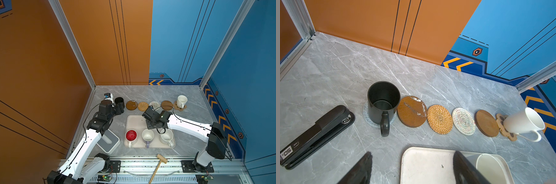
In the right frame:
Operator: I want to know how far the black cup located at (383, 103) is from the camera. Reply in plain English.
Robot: It's about 36.0 centimeters away.
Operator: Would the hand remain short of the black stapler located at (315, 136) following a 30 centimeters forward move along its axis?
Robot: no
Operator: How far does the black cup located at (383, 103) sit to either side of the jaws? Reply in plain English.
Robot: About 9.4 centimeters left.
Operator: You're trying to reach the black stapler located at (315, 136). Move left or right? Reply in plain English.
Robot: Left, I think.
